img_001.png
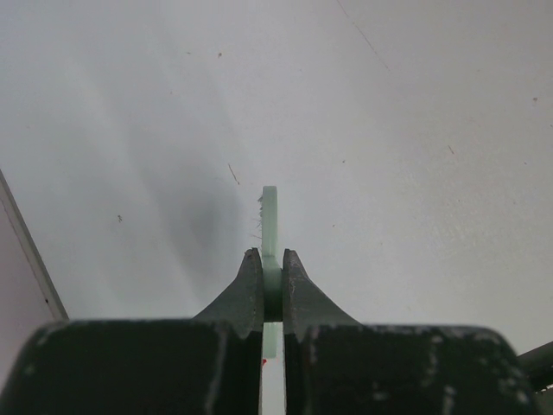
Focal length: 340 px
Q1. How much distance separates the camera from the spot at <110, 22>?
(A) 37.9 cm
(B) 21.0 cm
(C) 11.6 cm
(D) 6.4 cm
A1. (A)

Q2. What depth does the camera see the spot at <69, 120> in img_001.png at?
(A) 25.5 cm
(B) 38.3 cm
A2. (B)

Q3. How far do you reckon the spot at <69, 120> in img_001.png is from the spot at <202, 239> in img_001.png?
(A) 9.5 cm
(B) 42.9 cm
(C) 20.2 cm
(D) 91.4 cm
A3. (C)

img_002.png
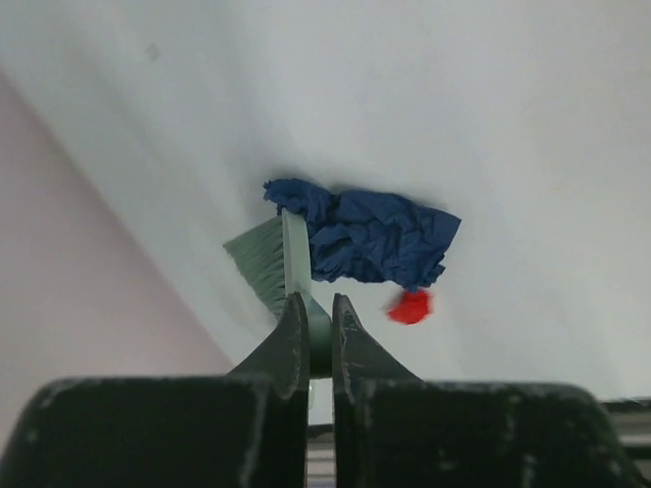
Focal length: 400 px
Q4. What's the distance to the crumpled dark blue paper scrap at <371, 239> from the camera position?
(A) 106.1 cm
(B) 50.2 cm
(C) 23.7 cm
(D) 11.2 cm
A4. (C)

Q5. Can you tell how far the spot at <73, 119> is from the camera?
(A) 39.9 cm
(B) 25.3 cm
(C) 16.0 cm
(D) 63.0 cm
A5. (B)

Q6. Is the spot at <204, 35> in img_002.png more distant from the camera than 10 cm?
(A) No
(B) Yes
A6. (B)

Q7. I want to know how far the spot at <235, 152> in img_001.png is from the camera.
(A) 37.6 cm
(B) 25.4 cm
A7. (A)

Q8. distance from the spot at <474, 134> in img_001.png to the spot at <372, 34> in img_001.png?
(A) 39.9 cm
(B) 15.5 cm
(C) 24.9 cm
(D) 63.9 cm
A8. (B)

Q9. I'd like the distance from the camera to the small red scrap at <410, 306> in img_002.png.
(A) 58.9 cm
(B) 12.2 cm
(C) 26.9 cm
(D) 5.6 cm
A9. (C)

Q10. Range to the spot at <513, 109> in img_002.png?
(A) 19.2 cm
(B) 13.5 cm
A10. (A)

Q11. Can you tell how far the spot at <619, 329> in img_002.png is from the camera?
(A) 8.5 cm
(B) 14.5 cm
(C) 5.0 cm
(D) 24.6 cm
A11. (D)

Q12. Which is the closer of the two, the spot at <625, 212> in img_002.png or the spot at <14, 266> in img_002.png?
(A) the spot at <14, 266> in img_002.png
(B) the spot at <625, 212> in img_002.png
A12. (B)

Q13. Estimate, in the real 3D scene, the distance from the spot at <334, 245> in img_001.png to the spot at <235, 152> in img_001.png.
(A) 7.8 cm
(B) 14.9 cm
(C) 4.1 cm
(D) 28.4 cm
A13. (B)

